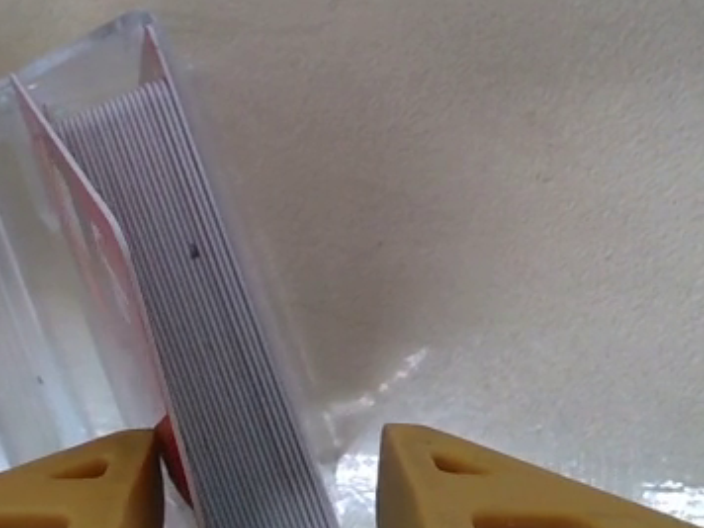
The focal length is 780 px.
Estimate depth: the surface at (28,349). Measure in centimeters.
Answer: 20.1 cm
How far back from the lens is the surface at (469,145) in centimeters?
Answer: 16.9 cm
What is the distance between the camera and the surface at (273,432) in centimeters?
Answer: 10.6 cm
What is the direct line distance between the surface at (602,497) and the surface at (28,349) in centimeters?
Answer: 16.4 cm
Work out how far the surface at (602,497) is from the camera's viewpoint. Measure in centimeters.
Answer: 7.9 cm
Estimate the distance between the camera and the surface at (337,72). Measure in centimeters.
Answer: 17.0 cm
